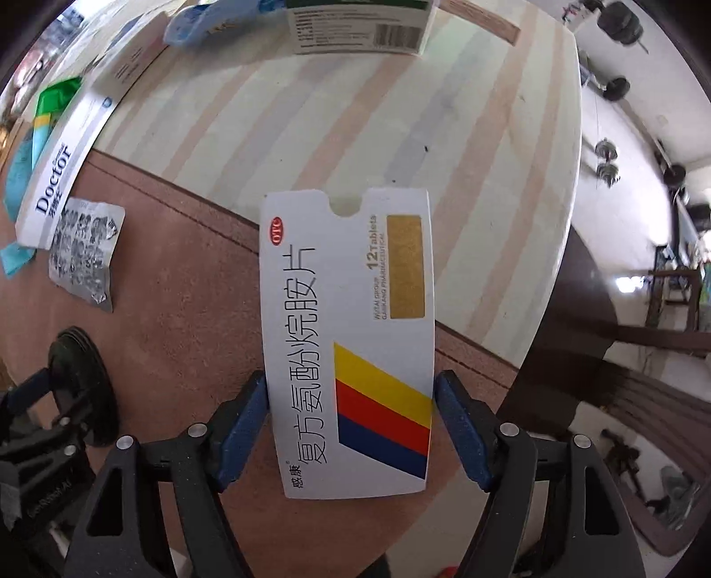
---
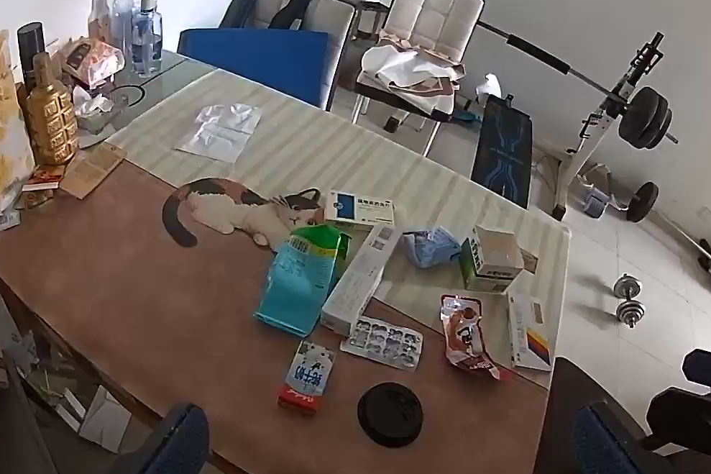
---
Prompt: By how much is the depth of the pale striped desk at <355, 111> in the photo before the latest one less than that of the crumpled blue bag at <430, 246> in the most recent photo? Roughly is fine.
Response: 610 mm

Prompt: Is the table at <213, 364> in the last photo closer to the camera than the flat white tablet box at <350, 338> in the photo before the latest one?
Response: No

